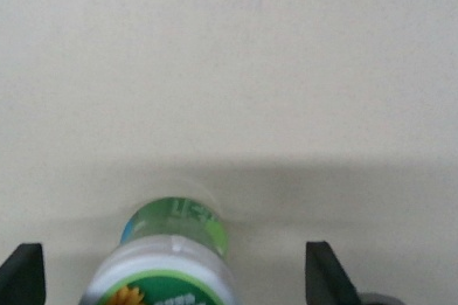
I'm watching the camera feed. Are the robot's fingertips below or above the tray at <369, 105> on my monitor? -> Below.
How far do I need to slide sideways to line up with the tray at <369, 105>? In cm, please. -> 9.3 cm to the right.
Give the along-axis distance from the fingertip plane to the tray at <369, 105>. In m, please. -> Roughly 0.078 m.
